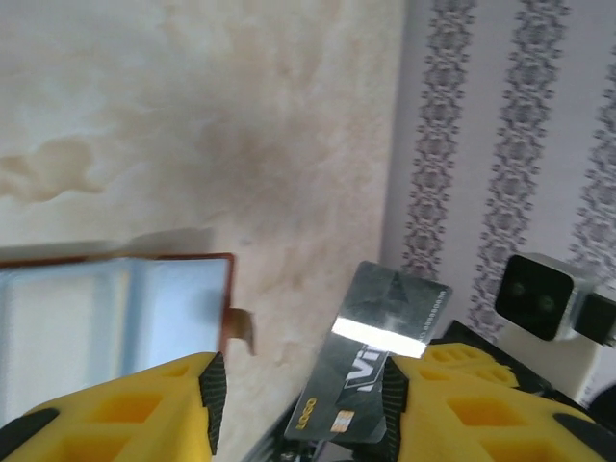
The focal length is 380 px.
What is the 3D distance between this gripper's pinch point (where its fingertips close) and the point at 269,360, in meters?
0.303

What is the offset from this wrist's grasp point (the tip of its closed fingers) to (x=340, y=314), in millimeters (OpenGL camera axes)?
(15, 2, -60)

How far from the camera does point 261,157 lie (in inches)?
12.34

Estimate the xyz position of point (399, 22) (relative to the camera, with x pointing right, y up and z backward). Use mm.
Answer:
(160, 345, -612)

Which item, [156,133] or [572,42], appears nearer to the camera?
[156,133]

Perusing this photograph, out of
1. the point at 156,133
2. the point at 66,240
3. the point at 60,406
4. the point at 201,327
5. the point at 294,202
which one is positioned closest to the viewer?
the point at 60,406

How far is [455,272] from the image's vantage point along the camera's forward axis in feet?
2.284

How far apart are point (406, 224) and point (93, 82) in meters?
0.621

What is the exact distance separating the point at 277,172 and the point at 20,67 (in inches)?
8.29

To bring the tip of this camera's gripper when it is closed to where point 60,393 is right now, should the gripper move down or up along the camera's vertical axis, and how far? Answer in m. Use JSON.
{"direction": "down", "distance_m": 0.039}

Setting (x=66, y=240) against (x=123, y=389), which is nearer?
(x=123, y=389)

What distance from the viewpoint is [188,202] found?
0.808 feet

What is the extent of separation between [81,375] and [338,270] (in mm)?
378

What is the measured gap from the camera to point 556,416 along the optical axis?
0.063 metres

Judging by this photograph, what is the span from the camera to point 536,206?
621mm

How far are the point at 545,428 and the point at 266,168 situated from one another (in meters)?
0.285

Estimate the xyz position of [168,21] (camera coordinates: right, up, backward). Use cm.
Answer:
(-7.4, 11.9, -21.0)

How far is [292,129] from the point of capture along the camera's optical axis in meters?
0.351

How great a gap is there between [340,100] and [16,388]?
0.397 meters

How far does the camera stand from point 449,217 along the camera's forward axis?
2.247 ft

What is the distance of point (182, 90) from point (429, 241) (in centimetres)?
58.0

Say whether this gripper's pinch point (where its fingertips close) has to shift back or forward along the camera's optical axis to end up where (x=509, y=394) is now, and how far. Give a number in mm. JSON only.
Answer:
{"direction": "back", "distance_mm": 24}

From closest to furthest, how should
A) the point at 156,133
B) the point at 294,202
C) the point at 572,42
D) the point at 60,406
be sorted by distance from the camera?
the point at 60,406, the point at 156,133, the point at 294,202, the point at 572,42

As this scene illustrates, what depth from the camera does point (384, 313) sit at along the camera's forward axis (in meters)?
0.161

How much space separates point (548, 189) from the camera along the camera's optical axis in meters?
0.610

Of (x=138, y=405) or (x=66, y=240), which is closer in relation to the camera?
(x=138, y=405)

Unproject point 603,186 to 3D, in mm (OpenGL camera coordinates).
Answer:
(466, 74, -576)
